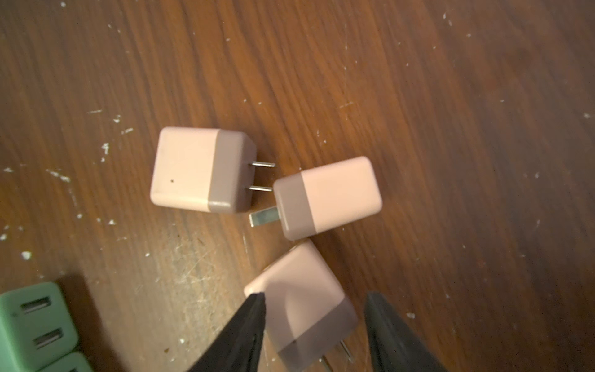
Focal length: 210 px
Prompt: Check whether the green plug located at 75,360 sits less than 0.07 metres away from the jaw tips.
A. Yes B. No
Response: B

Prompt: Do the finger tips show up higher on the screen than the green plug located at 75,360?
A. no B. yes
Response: B

